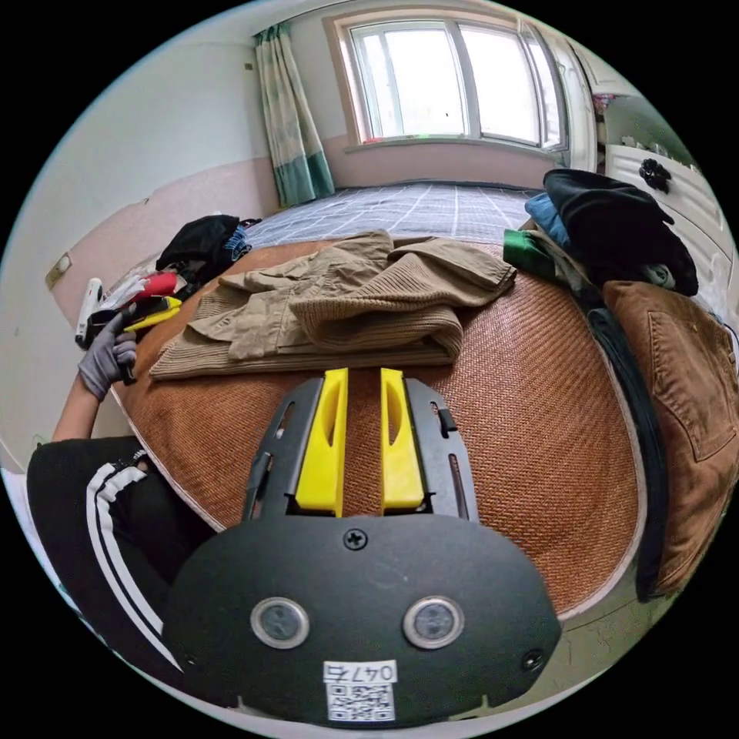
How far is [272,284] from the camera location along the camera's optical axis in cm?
40.8

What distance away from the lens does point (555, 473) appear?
0.160 m

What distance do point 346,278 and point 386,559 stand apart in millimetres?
389

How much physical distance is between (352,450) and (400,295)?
17.9cm

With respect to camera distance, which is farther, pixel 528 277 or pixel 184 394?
pixel 528 277

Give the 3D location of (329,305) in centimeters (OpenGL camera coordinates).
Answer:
(-4.8, 8.0, -23.4)

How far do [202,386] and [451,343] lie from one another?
0.388 m

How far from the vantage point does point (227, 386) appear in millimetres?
288

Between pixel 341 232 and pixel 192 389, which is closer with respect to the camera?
pixel 192 389

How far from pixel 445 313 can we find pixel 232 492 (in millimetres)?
333

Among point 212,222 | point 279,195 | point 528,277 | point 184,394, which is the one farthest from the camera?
point 279,195

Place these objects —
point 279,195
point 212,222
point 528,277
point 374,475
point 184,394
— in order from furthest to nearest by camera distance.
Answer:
point 279,195 > point 212,222 > point 528,277 > point 184,394 > point 374,475

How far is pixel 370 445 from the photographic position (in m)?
0.209

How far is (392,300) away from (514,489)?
0.239 m

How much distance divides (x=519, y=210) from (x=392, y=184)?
1478 mm

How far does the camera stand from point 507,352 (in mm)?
265

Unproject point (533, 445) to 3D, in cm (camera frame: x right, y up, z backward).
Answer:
(17.0, -7.2, -18.4)

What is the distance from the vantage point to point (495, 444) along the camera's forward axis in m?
0.193

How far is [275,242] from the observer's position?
811 mm

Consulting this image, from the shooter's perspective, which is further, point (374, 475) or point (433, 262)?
point (433, 262)

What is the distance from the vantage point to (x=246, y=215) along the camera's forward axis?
157.5 centimetres

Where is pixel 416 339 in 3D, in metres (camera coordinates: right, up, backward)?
(0.052, 0.045, -0.252)

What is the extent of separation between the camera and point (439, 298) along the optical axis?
264mm
